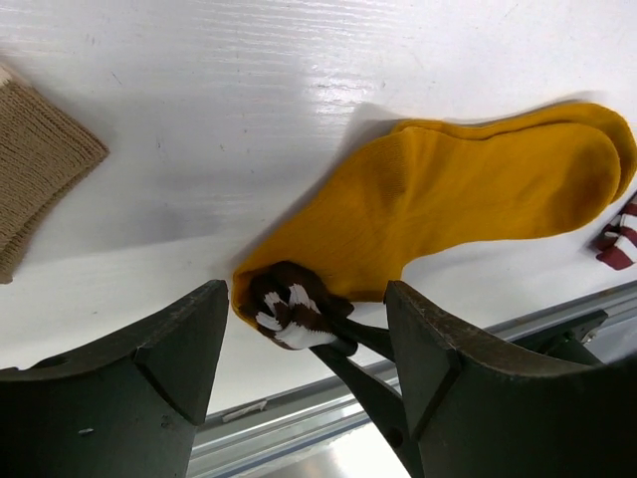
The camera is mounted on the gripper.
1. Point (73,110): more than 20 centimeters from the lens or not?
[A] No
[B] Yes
A
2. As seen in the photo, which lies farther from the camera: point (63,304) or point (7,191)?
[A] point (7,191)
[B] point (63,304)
B
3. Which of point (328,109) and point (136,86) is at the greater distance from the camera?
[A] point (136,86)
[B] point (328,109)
B
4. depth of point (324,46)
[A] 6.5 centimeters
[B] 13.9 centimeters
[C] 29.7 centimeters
B
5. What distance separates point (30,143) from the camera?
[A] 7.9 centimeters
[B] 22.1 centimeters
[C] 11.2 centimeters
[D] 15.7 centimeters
C
